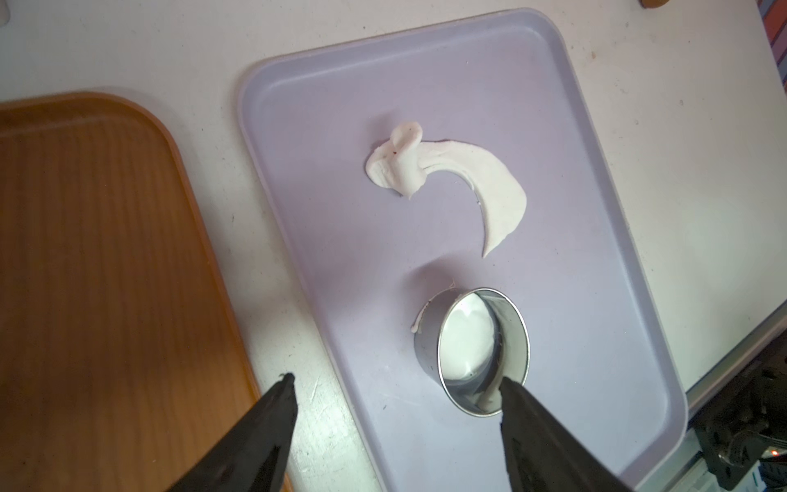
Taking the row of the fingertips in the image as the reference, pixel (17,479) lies below it.
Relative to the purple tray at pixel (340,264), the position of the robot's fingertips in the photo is lower.
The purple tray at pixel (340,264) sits 10.0 cm from the gripper's fingertips.
